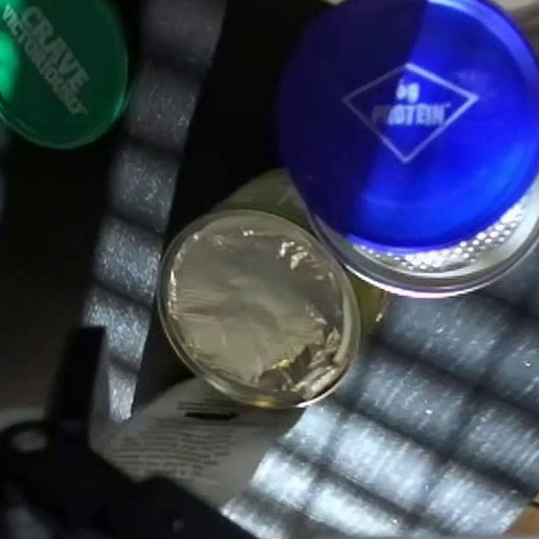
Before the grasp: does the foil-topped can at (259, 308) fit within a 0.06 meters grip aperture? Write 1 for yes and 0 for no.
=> 0
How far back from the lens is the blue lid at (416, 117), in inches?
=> ~8.2 inches
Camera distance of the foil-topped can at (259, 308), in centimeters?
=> ~32.9 centimeters
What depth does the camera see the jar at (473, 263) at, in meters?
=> ~0.276 meters
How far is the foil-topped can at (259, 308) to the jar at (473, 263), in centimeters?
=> ~8.6 centimeters
